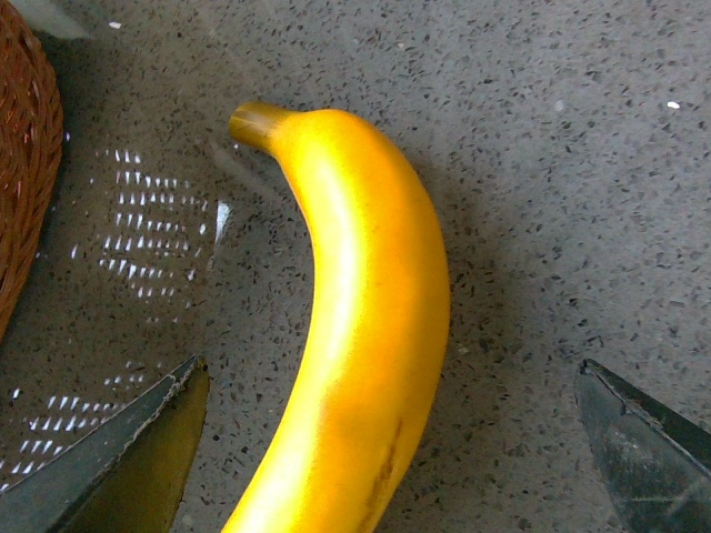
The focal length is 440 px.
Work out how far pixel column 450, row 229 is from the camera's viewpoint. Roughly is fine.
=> 15cm
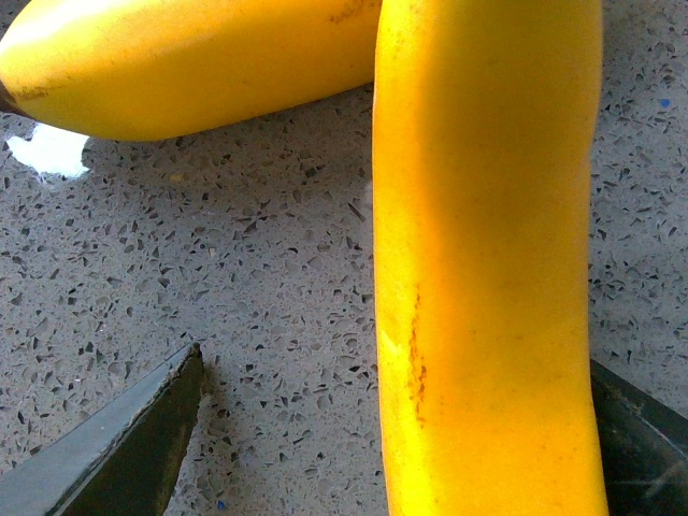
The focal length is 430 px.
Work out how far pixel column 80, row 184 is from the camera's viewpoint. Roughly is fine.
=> 11cm
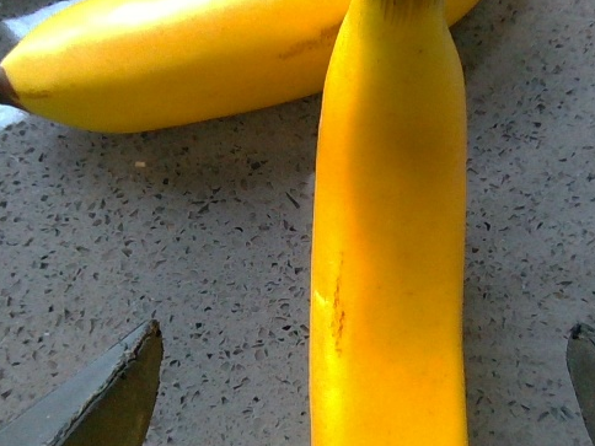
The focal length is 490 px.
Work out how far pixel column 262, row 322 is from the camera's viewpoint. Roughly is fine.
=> 14cm
